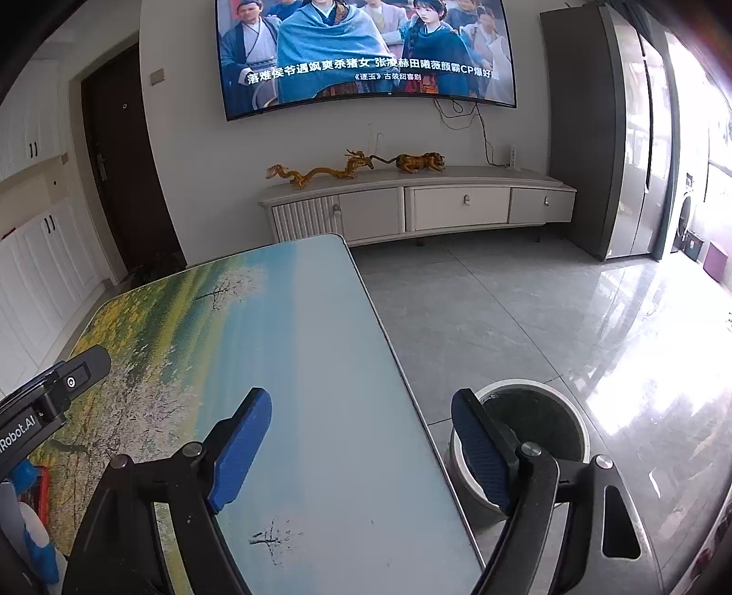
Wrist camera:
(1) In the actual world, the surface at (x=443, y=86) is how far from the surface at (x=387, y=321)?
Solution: 48.4 inches
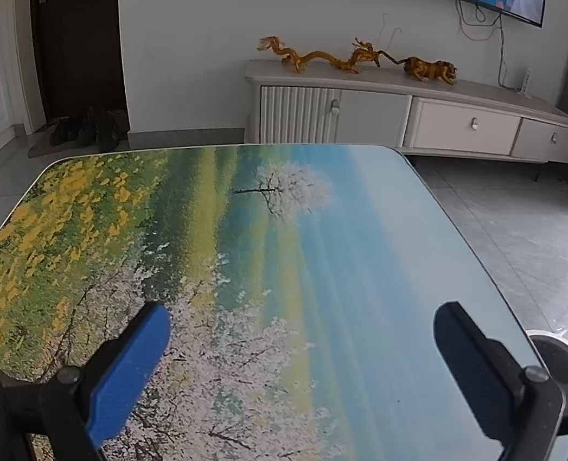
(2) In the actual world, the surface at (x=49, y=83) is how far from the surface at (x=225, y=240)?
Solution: 93.0 inches
